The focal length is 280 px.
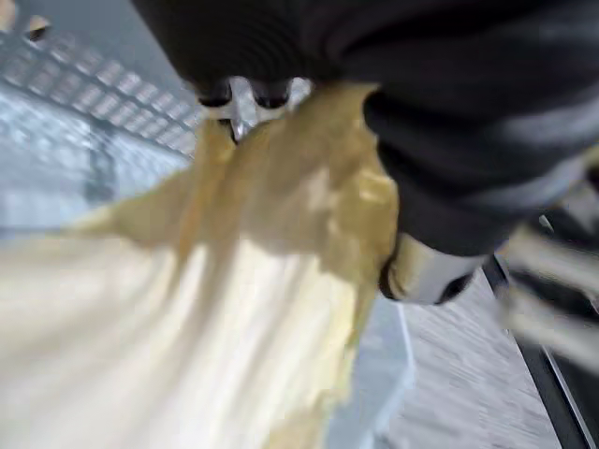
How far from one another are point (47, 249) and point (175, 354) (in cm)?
5.0

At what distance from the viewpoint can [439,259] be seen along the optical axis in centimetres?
8.1

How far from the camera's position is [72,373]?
79mm

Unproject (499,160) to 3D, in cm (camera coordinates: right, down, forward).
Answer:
(4.8, -1.8, 7.1)

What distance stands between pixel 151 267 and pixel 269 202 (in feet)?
0.134

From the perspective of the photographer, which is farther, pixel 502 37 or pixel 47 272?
pixel 47 272

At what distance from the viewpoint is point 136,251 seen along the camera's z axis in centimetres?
8.6

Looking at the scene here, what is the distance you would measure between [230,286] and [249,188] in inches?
1.12

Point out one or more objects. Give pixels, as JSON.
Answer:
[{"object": "pale yellow leafy vegetable", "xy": [234, 310]}]

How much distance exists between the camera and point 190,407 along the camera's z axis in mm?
76

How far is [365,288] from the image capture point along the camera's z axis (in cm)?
10.1

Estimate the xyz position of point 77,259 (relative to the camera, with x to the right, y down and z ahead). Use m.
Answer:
(-0.067, 0.008, 0.083)

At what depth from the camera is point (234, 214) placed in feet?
0.267

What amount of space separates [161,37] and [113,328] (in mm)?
85

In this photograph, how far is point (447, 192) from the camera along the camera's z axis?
83 millimetres

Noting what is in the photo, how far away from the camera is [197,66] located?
88 mm

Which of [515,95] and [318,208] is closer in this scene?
[515,95]
